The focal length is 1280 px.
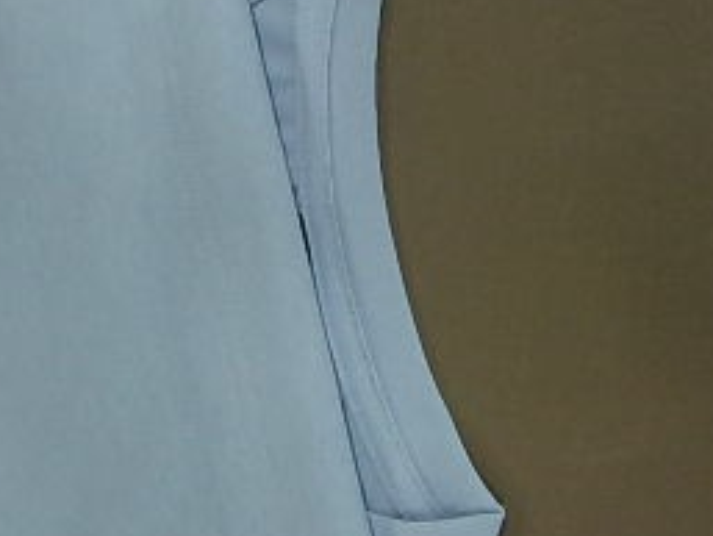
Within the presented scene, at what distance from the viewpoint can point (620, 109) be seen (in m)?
0.331

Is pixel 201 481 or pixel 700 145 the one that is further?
pixel 201 481

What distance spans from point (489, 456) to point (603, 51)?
0.360 ft

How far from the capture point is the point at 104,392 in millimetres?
387

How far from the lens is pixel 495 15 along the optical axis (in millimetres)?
346

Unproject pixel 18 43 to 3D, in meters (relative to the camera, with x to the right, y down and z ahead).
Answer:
(-0.110, -0.073, 0.409)

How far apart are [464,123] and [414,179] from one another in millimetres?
21

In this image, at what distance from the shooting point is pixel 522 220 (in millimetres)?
341

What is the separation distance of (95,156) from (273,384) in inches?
3.65

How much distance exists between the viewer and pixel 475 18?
1.142ft

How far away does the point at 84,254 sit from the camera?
0.393 metres

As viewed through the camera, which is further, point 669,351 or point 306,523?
point 306,523

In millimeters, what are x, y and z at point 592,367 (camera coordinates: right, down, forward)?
(60, 25, 332)

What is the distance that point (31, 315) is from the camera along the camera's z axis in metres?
0.400

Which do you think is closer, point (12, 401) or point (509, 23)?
point (509, 23)

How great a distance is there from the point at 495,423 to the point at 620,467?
0.034 meters

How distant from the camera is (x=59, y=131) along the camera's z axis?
399 mm

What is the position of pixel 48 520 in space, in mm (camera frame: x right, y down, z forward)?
(-93, 75, 393)

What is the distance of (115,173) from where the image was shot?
390mm

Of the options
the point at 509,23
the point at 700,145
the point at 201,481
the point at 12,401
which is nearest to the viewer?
the point at 700,145

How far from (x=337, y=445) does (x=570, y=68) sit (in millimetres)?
119

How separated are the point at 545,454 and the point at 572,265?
0.049 meters

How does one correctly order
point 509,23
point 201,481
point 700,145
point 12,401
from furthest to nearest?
1. point 12,401
2. point 201,481
3. point 509,23
4. point 700,145
